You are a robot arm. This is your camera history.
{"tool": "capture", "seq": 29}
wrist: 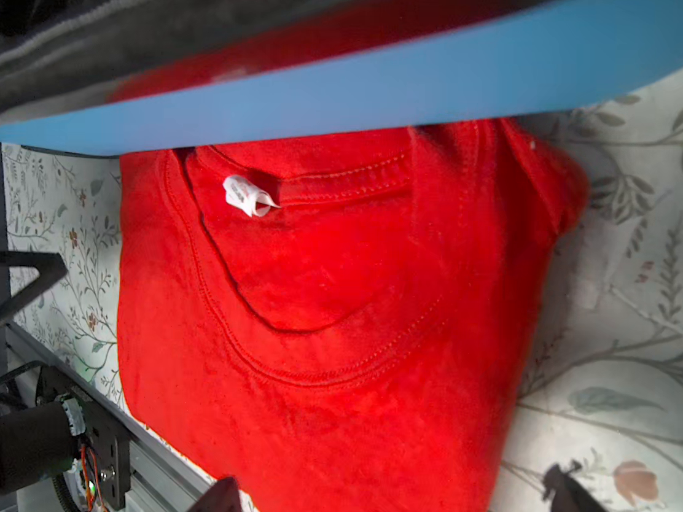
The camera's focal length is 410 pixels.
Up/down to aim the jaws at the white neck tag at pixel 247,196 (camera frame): up
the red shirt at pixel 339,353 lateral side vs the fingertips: left
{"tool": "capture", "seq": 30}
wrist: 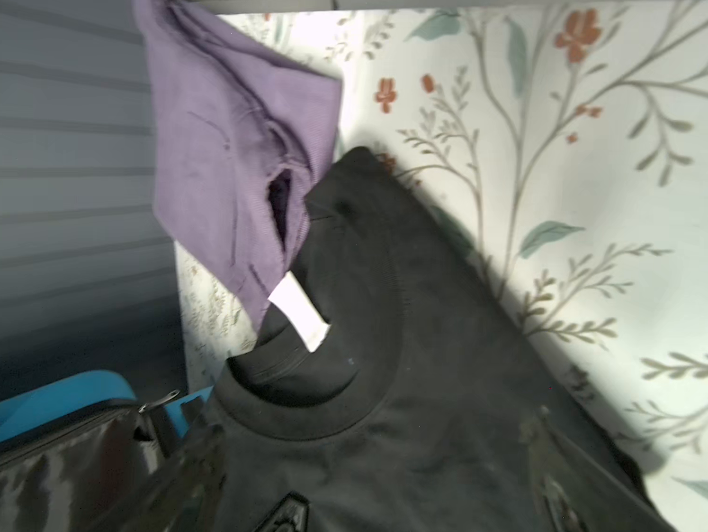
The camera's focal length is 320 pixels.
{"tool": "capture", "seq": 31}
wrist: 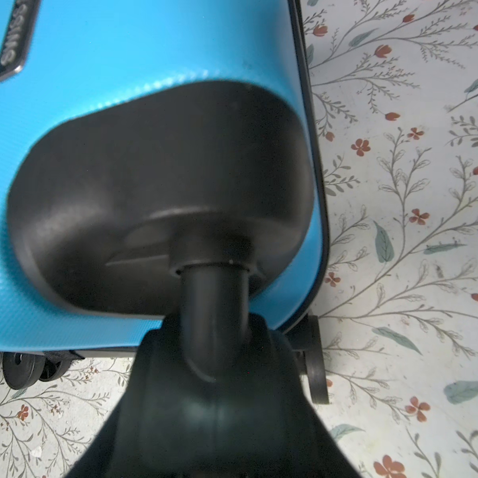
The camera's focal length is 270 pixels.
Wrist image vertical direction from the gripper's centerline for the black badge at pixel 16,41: up
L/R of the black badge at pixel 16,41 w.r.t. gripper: left
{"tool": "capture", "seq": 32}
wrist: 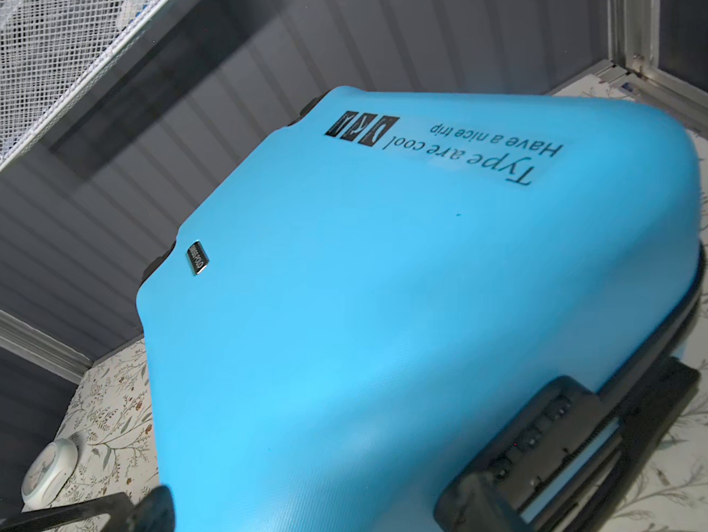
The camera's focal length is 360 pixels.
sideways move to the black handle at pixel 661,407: right 18.7 cm
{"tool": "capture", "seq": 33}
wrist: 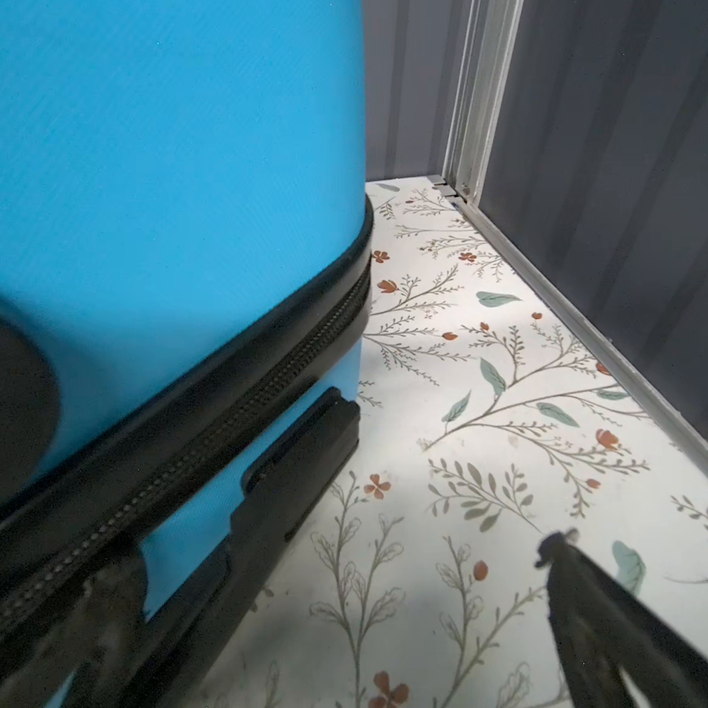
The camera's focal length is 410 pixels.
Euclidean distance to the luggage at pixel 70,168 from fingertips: 9.2 cm
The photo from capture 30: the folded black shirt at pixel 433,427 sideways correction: right 3.1 cm
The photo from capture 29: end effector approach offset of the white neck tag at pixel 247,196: 10.6 cm
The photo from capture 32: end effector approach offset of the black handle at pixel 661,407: 8.7 cm
